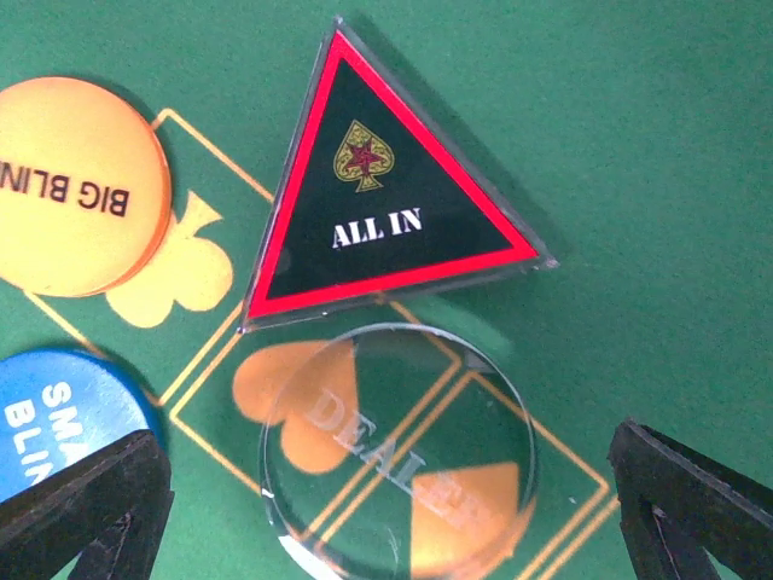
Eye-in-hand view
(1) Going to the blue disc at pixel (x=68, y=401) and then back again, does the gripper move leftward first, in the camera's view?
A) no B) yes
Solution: B)
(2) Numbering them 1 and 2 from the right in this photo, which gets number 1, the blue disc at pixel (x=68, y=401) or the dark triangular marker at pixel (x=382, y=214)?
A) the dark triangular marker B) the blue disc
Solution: A)
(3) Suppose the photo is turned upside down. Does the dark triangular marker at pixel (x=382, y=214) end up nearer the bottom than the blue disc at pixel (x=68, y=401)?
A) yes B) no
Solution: A)
